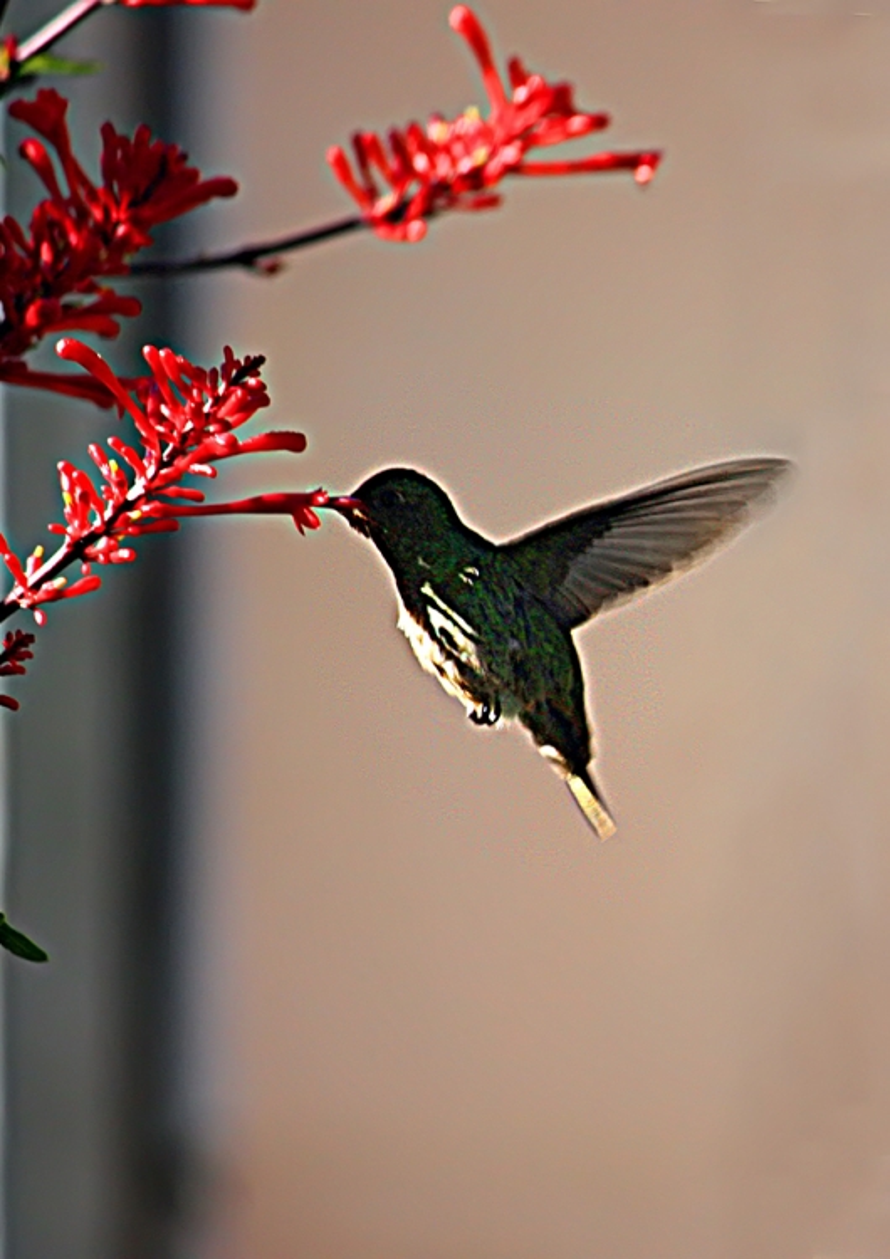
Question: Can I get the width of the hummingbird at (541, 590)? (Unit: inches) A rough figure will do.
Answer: 3 in

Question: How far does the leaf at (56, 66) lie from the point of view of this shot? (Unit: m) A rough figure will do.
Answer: 0.41 m

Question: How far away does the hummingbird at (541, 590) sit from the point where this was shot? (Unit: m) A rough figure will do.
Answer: 0.50 m

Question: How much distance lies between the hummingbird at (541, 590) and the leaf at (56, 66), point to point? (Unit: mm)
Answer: 158 mm

